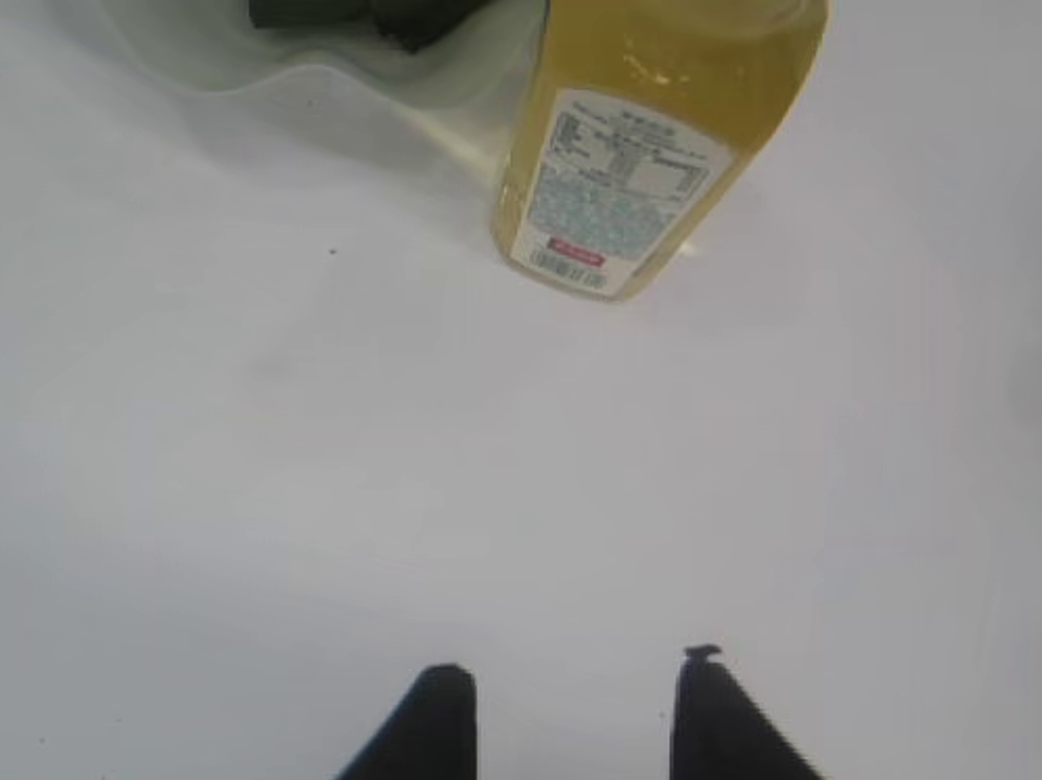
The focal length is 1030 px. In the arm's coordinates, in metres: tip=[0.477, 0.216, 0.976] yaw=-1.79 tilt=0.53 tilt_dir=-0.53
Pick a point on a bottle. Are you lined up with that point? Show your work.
Bottle: at (655, 95)
Spot straight below the gripper: (447, 655)
Offset right in the picture ~ 0.033 m
Offset up in the picture ~ 0.125 m
Picture right, in the arm's axes = (cos(yaw), sin(yaw)) = (cos(-1.79), sin(-1.79)) = (-0.217, -0.976)
Picture up, in the arm's axes = (-sin(yaw), cos(yaw)) = (0.976, -0.217)
Move = offset right * picture right + offset up * picture up = 0.033 * (-0.217, -0.976) + 0.125 * (0.976, -0.217) = (0.115, -0.059) m
New position = tip + move = (0.477, 0.216) + (0.115, -0.059) = (0.592, 0.157) m
Distance to move = sqrt(0.115**2 + (-0.059)**2) = 0.129 m
Lined up (within 0.02 m)? 0.129 >= 0.02, so no
